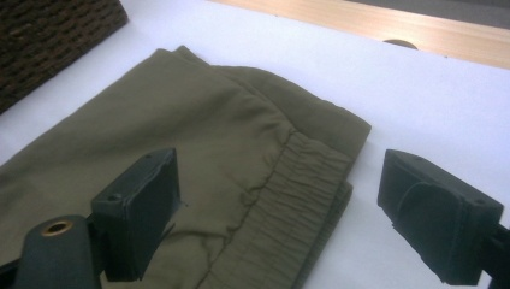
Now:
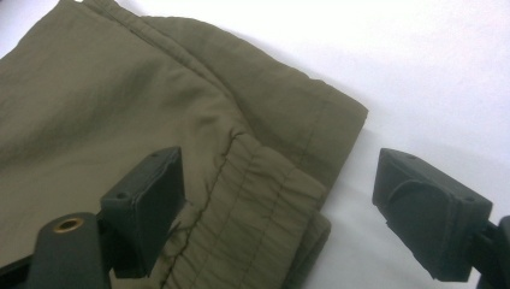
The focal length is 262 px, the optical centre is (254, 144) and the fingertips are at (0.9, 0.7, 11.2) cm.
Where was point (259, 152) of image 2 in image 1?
[309, 141]
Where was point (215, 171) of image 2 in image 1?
[278, 154]
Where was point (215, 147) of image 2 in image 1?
[277, 140]
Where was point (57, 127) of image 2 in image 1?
[152, 128]
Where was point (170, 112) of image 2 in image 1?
[239, 123]
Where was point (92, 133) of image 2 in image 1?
[175, 134]
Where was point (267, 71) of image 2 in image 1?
[309, 100]
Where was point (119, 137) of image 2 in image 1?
[197, 139]
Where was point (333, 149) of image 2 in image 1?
[351, 147]
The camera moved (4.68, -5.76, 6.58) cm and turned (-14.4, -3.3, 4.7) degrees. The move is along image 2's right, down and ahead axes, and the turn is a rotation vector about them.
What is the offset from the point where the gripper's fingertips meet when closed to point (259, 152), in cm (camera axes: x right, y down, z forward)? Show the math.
Match in image 1: (309, 141)
Lens distortion: small
Without the rotation = (309, 141) rotated by (14.4, 3.3, -4.7) degrees = (324, 68)
Parallax in y = 68 - 152 = -84 px
Pixels from centre = 68 - 144 = -76 px
Depth = (focal length · move down - pixels from centre · move ahead) / parallax = (262 · (-5.76) - (-76) · 6.58) / (-84) = (-1509.12 - (-500.08)) / (-84) = -1009.04 / (-84) = 12.0 cm
Right of the camera = (x - centre x) · depth / focal length = (259 - 254) · 12.0 / 262 = 0.2 cm
Down from the camera = (y - centre y) · depth / focal length = (152 - 144) · 12.0 / 262 = 0.4 cm
From the fingertips = (right, down, depth) - fingertips = (0.2, 0.4, 12.0) - (0.9, 0.7, 11.2) = (-0.7, -0.3, 0.8) cm
Between the fingers? maybe
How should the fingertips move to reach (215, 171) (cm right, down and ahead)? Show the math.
Match in image 1: (278, 154)
Lens distortion: small
Without the rotation = (278, 154) rotated by (14.4, 3.3, -4.7) degrees = (292, 84)
Parallax in y = 84 - 171 = -87 px
Pixels from centre = 84 - 144 = -60 px
Depth = (focal length · move down - pixels from centre · move ahead) / parallax = (262 · (-5.76) - (-60) · 6.58) / (-87) = (-1509.12 - (-394.8)) / (-87) = -1114.32 / (-87) = 12.8 cm
Right of the camera = (x - centre x) · depth / focal length = (215 - 254) · 12.8 / 262 = -1.9 cm
Down from the camera = (y - centre y) · depth / focal length = (171 - 144) · 12.8 / 262 = 1.3 cm
From the fingertips = (right, down, depth) - fingertips = (-1.9, 1.3, 12.8) - (0.9, 0.7, 11.2) = (-2.8, 0.6, 1.6) cm
Between the fingers? maybe
